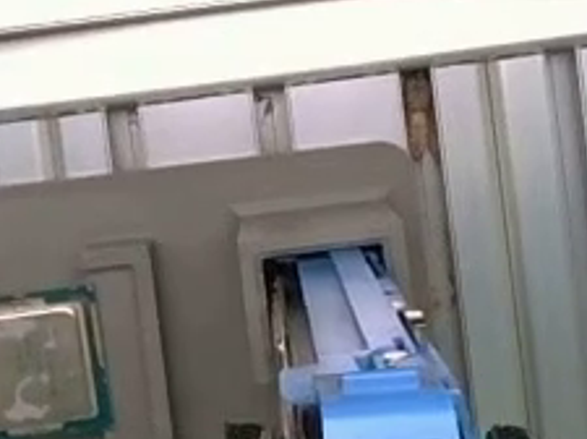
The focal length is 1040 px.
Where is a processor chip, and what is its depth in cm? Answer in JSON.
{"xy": [30, 356], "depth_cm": 25.7}
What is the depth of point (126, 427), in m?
0.262
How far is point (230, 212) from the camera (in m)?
0.270
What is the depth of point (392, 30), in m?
0.281
